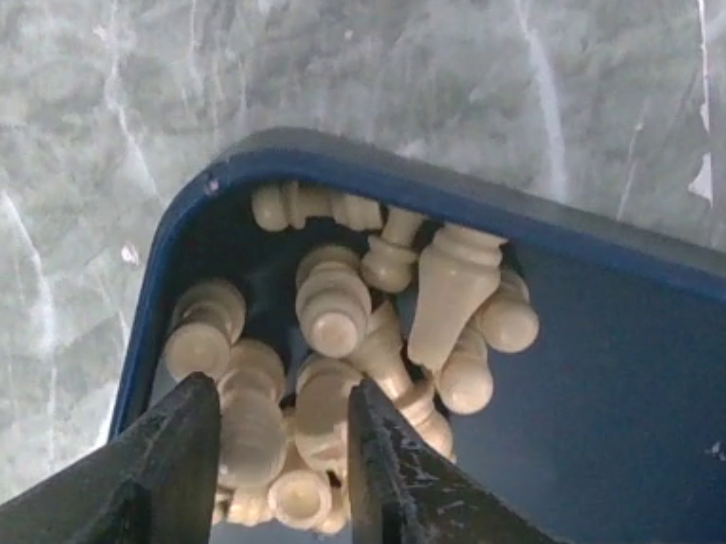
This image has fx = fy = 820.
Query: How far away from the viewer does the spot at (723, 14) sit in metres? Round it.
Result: 0.18
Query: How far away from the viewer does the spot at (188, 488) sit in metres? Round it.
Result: 0.11
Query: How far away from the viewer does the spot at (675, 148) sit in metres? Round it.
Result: 0.19
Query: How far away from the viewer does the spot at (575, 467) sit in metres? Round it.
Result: 0.20
